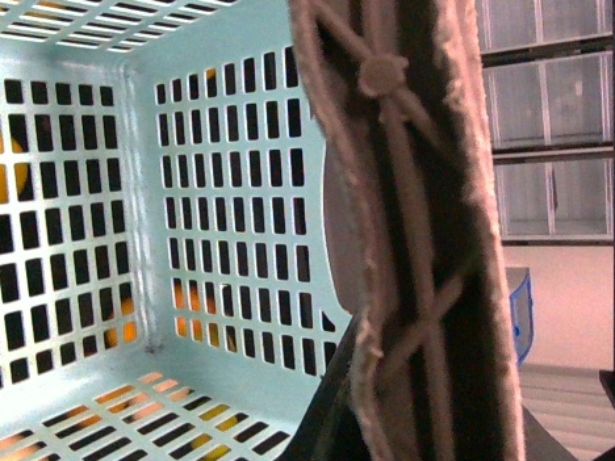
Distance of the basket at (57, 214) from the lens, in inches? About 12.9 in.
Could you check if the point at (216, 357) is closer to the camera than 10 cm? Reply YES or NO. NO.
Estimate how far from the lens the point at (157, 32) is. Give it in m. Somewhere near 0.302 m.
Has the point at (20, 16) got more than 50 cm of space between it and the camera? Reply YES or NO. NO.
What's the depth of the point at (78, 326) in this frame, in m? Close to 0.339 m.
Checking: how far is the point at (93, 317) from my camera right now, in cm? It's about 34.8 cm away.
